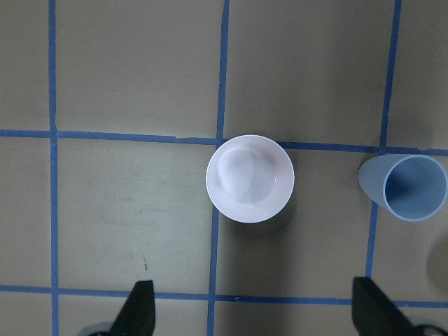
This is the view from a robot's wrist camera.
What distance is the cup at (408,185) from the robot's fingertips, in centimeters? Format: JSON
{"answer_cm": 37.0}
